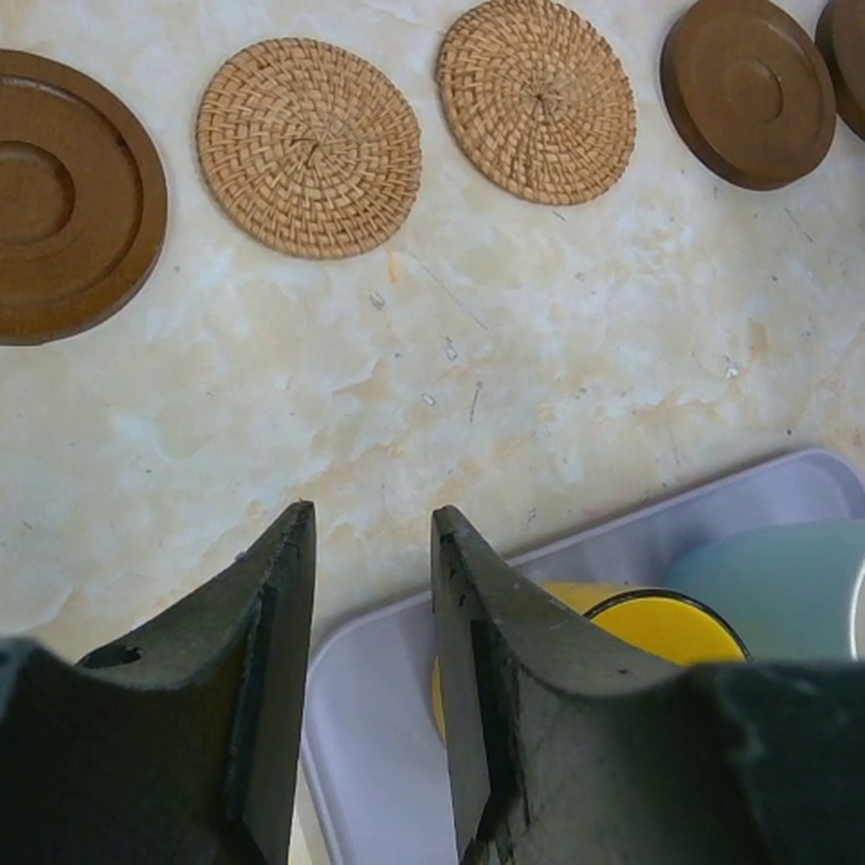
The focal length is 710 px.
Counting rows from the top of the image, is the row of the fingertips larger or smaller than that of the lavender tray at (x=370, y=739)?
Smaller.
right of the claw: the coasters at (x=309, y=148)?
No.
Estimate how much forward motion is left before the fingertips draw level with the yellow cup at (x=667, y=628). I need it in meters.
0.018 meters.
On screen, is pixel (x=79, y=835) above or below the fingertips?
Below.
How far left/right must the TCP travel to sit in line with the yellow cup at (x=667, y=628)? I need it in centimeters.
9.6 centimeters to the right.
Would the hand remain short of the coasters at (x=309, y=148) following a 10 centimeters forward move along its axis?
Yes.
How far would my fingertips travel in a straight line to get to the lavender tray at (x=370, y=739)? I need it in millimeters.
155 millimeters.
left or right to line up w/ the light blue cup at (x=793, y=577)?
Right.
